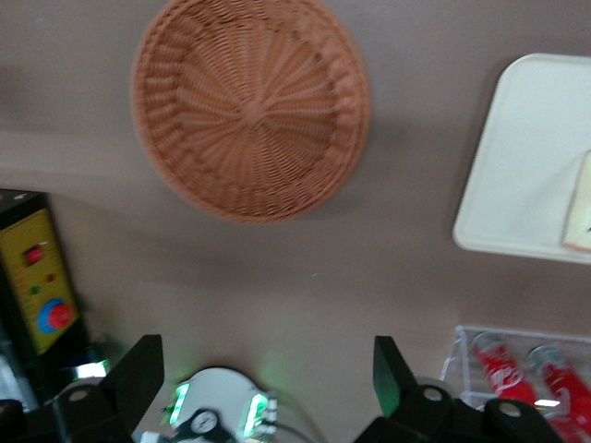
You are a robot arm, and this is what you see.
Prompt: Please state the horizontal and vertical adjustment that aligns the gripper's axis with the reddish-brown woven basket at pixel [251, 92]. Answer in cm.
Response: Left: 4.7 centimetres / up: 17.4 centimetres

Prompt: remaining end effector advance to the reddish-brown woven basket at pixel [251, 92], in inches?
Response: Approx. 13.4 inches

